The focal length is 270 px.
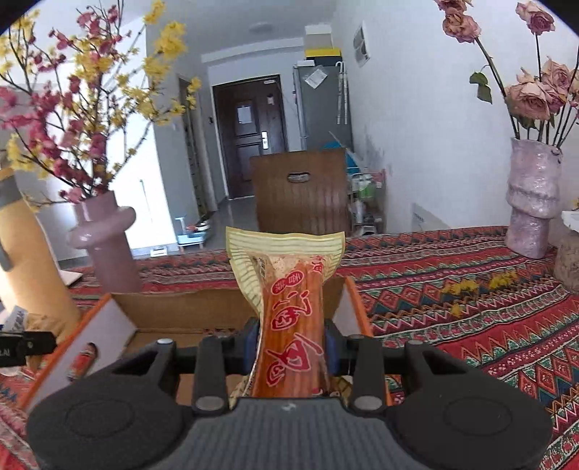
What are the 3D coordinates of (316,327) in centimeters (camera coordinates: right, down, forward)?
(1.2, 3.0, 12.1)

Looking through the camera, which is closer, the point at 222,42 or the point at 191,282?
the point at 191,282

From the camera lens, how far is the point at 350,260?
0.481m

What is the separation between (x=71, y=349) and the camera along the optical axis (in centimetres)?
22.1

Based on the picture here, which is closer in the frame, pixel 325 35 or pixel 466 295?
pixel 466 295

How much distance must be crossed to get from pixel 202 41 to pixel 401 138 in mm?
3396

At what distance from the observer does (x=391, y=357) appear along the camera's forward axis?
0.282 ft

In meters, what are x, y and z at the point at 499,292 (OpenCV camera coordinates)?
(0.322, 0.048, 0.321)

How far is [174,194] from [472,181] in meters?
2.791

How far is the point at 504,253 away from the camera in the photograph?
1.383 feet

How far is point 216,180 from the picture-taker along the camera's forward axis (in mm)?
3931

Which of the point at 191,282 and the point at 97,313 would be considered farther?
the point at 191,282

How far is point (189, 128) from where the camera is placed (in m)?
3.134

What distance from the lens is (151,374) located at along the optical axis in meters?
0.064

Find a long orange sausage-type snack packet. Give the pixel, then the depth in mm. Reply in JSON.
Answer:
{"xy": [289, 314], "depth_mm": 126}

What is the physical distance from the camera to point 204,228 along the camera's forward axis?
295.1 centimetres

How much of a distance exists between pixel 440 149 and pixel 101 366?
128.1 centimetres

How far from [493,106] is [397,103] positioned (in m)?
0.889
